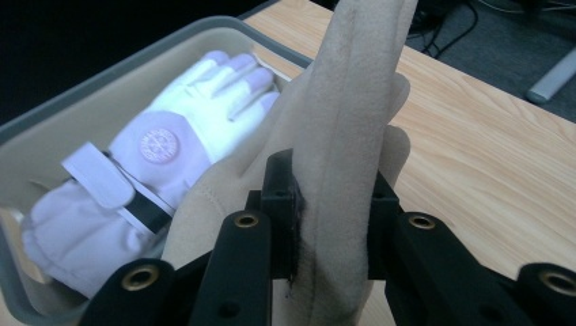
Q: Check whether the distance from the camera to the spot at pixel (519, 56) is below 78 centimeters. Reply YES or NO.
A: NO
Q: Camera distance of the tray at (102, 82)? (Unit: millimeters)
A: 276 millimeters
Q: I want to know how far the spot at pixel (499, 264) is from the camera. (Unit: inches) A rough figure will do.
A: 9 inches
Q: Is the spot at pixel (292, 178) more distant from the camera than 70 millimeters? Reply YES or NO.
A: YES
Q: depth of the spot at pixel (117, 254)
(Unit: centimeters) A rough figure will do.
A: 20 centimeters
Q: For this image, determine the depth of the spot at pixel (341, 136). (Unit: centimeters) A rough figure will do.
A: 8 centimeters
